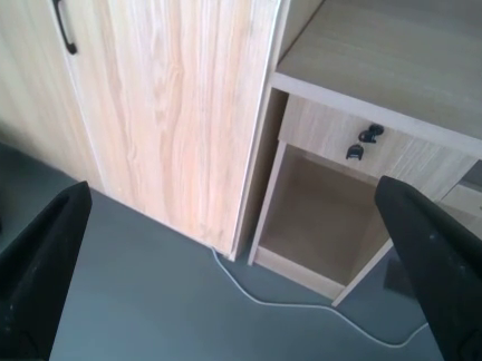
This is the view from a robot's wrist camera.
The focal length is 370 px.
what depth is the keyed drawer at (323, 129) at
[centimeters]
59.9cm
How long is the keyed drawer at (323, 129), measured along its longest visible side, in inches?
11.3in
